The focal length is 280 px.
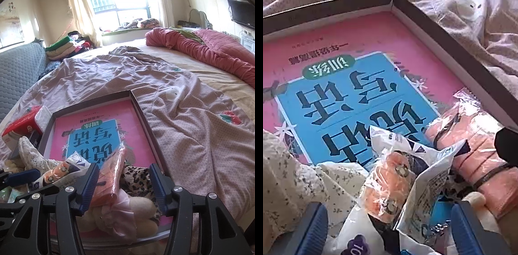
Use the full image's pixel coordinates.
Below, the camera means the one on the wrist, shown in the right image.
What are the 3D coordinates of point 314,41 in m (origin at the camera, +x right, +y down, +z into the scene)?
(-0.076, -0.085, 0.264)

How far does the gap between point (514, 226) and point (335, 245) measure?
0.102 meters

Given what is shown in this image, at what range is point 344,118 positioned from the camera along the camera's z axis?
0.720 ft

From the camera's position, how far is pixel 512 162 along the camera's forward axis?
14.2cm

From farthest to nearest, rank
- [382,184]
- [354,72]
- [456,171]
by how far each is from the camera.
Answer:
[354,72] → [456,171] → [382,184]

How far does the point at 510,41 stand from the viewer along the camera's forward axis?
318 millimetres

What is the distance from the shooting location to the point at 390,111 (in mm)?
231

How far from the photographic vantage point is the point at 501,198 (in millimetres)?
147

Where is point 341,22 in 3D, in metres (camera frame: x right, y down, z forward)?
(-0.053, -0.115, 0.288)

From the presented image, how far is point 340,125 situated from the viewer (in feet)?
0.706

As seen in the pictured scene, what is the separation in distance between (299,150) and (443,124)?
0.352 feet

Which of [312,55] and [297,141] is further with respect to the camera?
[312,55]

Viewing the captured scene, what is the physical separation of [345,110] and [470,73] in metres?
0.123

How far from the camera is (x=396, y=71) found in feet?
0.856

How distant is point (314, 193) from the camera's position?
0.119 meters

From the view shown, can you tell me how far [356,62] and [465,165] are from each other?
147 millimetres

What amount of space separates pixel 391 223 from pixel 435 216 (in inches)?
1.80

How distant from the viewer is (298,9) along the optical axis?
253 mm

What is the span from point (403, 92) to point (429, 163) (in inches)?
3.77

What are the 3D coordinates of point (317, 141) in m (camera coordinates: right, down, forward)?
(-0.054, 0.010, 0.204)

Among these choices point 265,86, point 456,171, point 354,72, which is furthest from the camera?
point 354,72

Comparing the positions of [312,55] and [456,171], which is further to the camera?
[312,55]

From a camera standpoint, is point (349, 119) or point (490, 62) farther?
point (490, 62)
